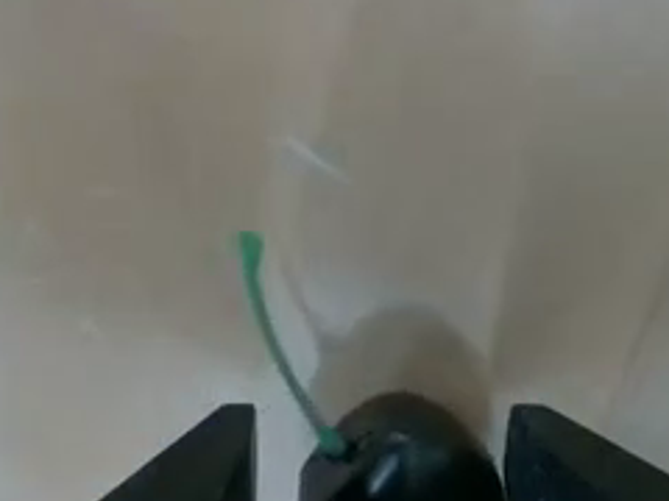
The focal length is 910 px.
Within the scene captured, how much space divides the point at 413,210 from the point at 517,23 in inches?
0.95

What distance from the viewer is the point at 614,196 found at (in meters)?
0.108

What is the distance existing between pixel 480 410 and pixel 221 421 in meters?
0.037

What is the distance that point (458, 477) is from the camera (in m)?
0.111

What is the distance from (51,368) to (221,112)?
1.65 inches

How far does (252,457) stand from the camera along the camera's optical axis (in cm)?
9.4

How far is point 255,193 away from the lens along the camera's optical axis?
0.109 metres

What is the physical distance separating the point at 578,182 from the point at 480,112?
0.047 feet

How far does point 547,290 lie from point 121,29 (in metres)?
0.060

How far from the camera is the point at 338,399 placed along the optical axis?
118mm

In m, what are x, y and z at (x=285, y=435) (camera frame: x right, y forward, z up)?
(-0.007, 0.121, -0.025)

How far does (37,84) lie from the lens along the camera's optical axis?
0.105 metres

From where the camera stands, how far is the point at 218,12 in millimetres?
102

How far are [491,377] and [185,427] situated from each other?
1.63 inches

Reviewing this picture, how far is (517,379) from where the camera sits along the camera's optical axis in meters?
0.117

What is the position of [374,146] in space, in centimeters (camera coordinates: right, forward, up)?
(0.5, 10.7, 1.2)

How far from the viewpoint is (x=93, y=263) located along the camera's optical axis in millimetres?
113

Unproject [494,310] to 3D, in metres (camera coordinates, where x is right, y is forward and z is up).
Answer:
(0.020, 0.113, -0.008)
